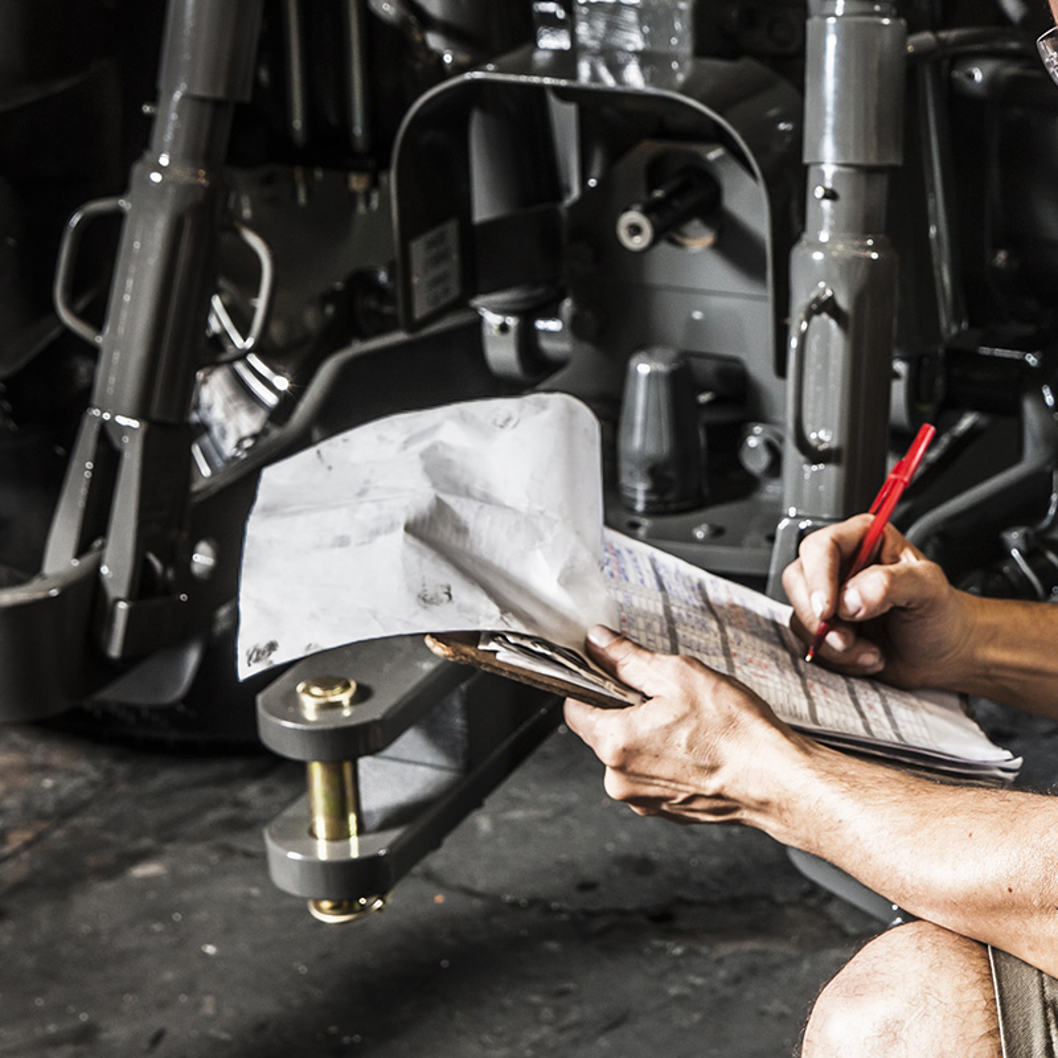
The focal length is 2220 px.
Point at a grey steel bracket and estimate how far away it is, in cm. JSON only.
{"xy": [390, 763], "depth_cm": 144.1}
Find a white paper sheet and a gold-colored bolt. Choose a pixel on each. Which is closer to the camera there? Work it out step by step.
White paper sheet: at (779, 664), depth: about 118.1 cm
Gold-colored bolt: at (332, 792), depth: about 133.6 cm
Compare the depths: 118.1 < 133.6
Answer: white paper sheet
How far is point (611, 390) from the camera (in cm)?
181.5
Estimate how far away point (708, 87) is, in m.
1.502
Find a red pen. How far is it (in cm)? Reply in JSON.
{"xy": [881, 516], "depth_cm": 118.6}
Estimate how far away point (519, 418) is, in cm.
121.1
